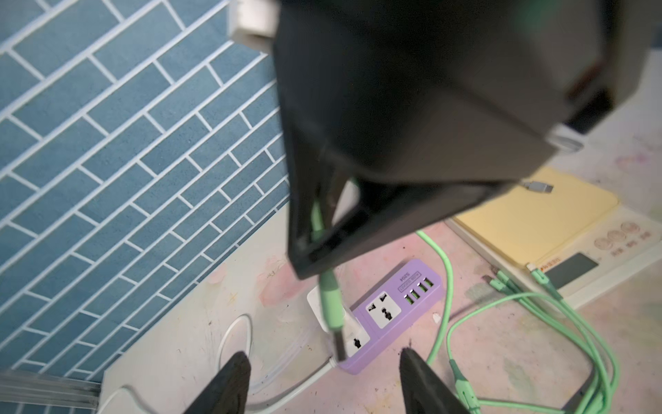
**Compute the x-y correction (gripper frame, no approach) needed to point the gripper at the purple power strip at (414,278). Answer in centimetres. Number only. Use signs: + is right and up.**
+12, -11

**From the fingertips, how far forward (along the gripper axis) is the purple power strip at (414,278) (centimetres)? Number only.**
17

